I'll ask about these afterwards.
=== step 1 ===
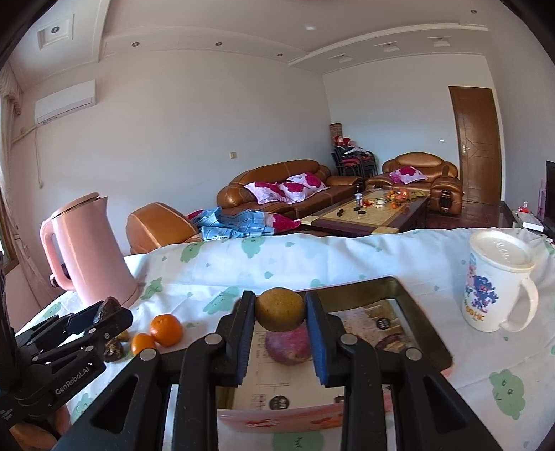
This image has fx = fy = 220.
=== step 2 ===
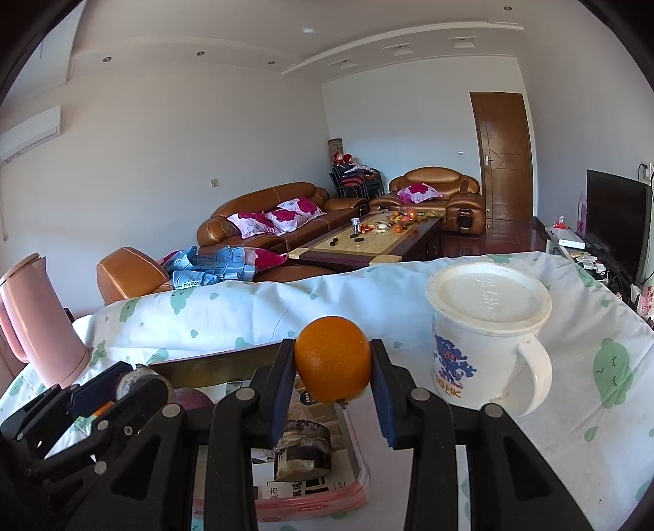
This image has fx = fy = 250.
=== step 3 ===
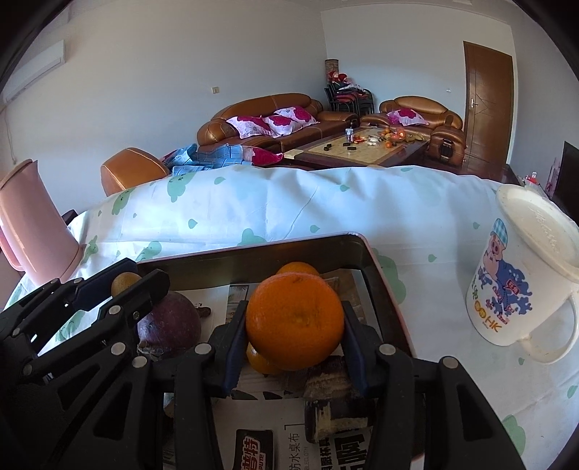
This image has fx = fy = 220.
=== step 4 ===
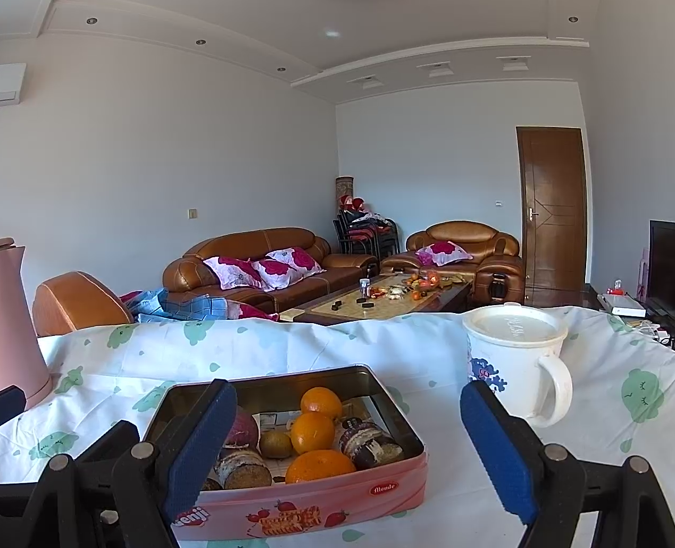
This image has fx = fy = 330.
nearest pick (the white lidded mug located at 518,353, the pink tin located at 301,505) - the pink tin
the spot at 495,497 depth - 17.0 centimetres
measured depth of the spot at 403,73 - 353.1 centimetres
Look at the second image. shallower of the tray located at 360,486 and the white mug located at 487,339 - the tray
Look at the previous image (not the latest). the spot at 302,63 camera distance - 279.7 centimetres
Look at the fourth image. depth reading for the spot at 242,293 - 222.1 centimetres
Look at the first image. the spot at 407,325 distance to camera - 20.0 centimetres
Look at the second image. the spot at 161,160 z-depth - 197.8 centimetres
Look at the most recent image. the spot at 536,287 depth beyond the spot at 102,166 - 165.8 centimetres
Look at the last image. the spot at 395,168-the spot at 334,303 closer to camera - the spot at 334,303
